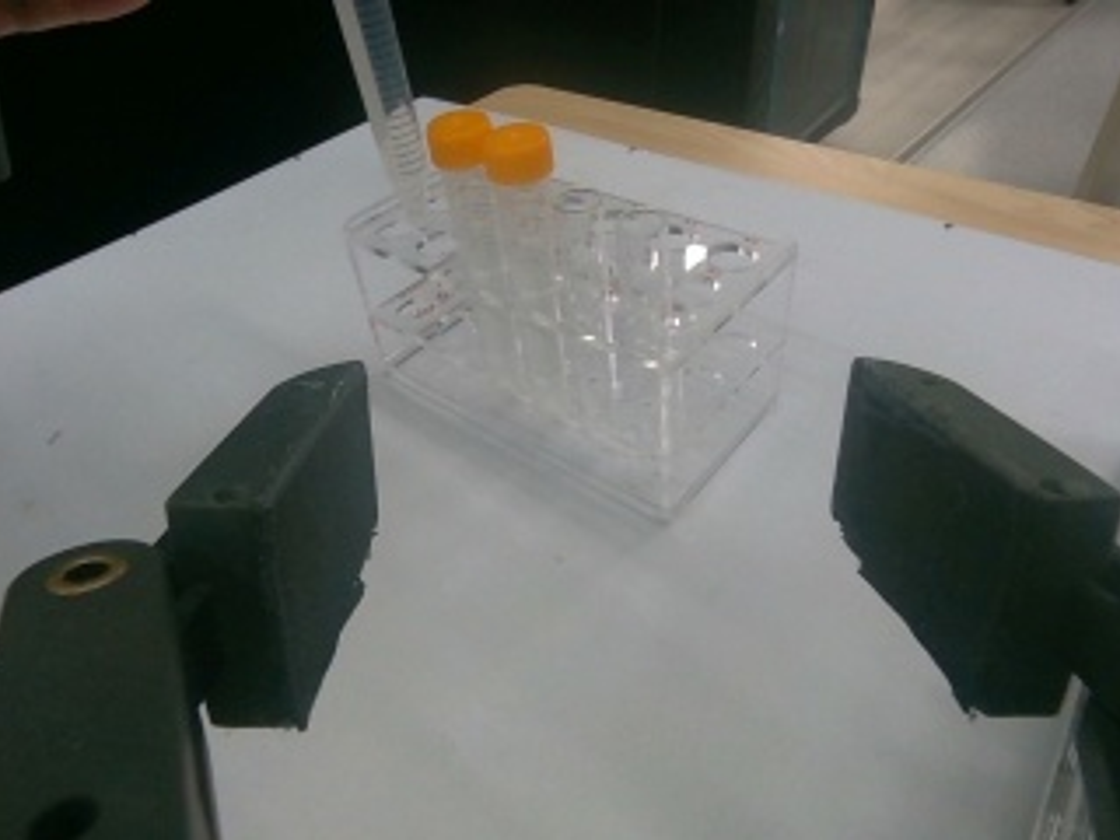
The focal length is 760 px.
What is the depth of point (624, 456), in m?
0.27
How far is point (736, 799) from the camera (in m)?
0.20
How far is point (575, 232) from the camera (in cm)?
23.0
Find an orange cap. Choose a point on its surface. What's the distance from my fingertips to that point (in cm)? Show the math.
Where the fingertips would meet: at (612, 464), depth ≈ 11.2 cm
Orange cap: at (519, 145), depth ≈ 22.3 cm
Ahead = object depth − fingertip depth = 22.3 − 11.2 = 11.1 cm
Right of the fingertips ≈ -1.8 cm
Down from the fingertips ≈ -8.7 cm
Straight-line distance = √(ahead² + right² + down²) = √(11.1² + (-1.8)² + (-8.7)²) = 14.2 cm
